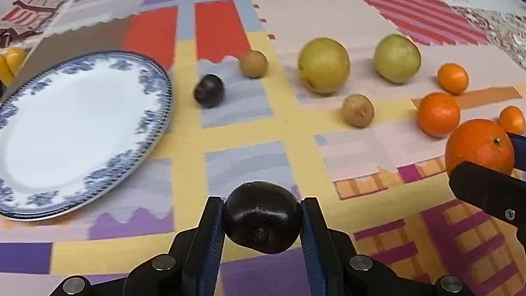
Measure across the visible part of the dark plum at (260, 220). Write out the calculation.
Real size ~ 2.7 cm
Endpoints: (252, 249), (272, 183)
Size in the image = sqrt((272 - 252)**2 + (249 - 183)**2) = 69 px
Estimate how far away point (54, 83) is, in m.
0.286
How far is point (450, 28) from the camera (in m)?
0.408
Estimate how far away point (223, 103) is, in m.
0.268
